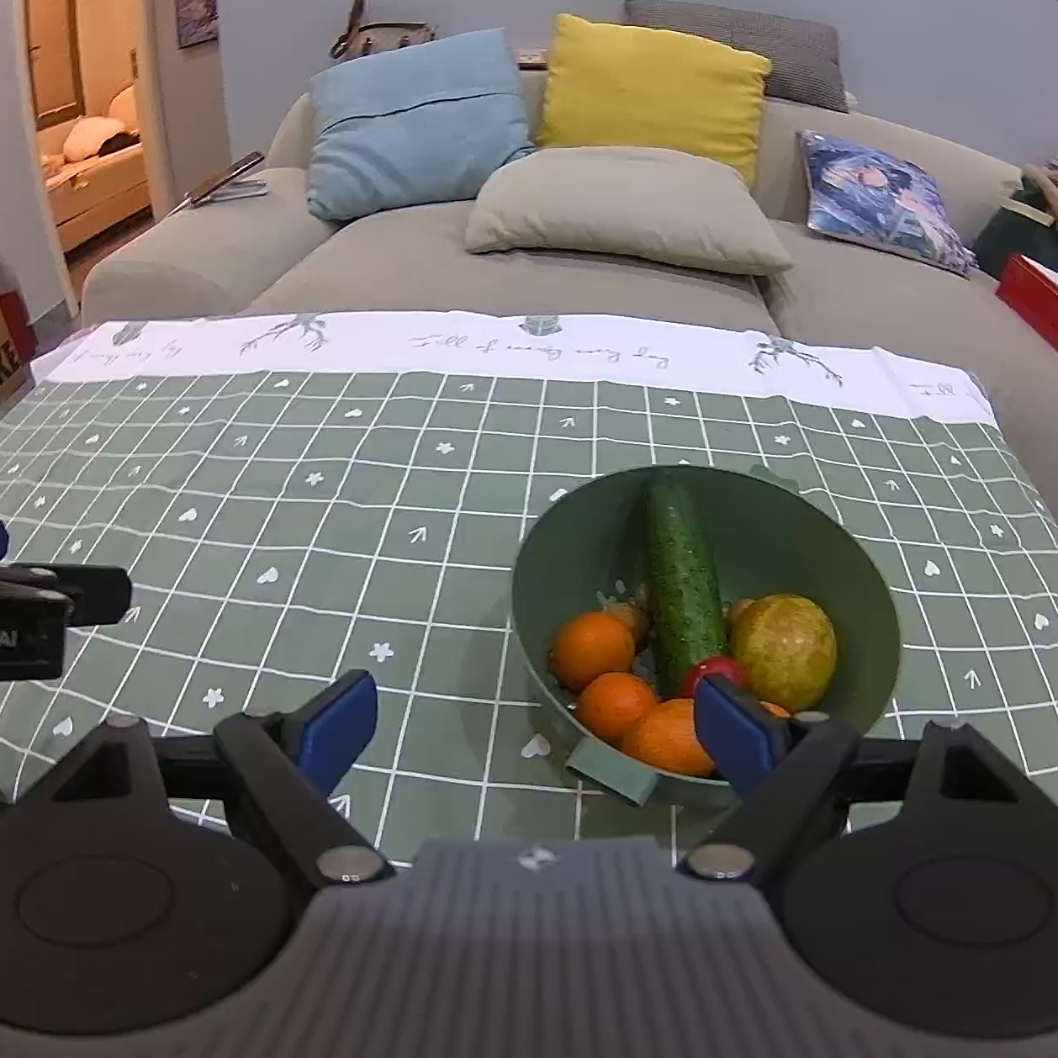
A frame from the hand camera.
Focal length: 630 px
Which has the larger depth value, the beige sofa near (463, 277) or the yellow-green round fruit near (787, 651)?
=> the beige sofa
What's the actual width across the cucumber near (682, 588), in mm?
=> approx. 38 mm
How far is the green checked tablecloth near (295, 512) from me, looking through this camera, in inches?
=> approx. 17.5 in
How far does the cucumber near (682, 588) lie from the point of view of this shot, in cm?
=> approx. 31.9 cm
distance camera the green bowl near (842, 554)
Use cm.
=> approx. 32.2 cm
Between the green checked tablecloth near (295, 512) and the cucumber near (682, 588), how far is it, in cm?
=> approx. 28.6 cm
